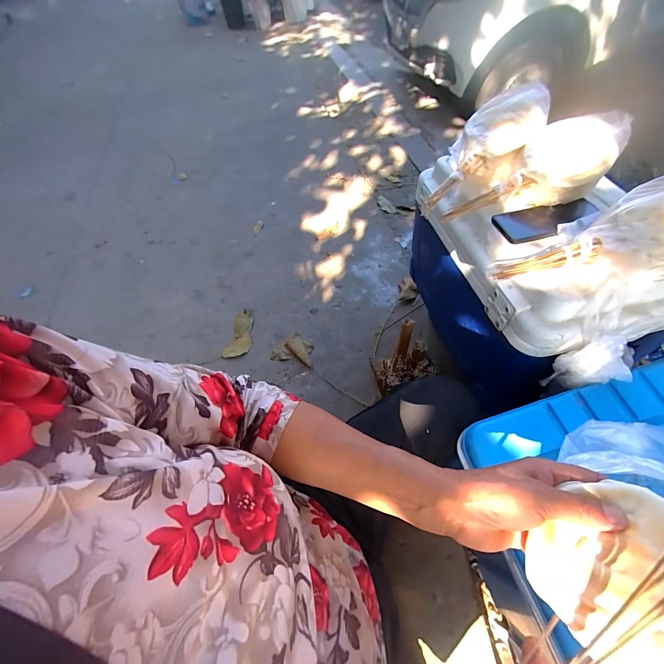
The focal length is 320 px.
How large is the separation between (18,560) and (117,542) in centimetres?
3.5

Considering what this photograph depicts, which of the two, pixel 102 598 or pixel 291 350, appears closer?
pixel 102 598

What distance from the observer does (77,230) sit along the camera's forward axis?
4.893ft

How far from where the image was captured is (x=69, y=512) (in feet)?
0.488

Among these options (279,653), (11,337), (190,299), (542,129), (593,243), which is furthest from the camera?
(190,299)

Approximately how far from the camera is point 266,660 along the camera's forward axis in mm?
186

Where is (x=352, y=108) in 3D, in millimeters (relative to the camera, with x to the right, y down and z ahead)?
(123, -1346, 1955)

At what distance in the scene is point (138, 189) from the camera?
161.2 cm

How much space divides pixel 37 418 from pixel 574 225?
647mm

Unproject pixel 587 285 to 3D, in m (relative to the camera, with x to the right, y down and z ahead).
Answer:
(0.347, -0.063, 0.442)

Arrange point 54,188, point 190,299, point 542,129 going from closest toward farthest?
point 542,129 → point 190,299 → point 54,188

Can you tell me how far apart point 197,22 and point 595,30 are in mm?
2135

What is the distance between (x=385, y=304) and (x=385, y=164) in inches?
35.89

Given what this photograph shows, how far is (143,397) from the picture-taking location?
22.0 cm

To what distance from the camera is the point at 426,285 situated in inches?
32.14

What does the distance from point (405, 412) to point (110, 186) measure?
1864 mm

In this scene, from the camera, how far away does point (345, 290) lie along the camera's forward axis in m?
1.216

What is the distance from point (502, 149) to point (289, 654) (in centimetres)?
72.2

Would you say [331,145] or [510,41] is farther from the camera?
[331,145]

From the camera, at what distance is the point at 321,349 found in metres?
1.092

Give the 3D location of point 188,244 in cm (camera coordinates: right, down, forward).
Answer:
(-62.8, -38.3, 142.2)

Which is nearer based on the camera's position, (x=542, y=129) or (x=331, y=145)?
(x=542, y=129)

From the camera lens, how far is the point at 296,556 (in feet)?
0.776
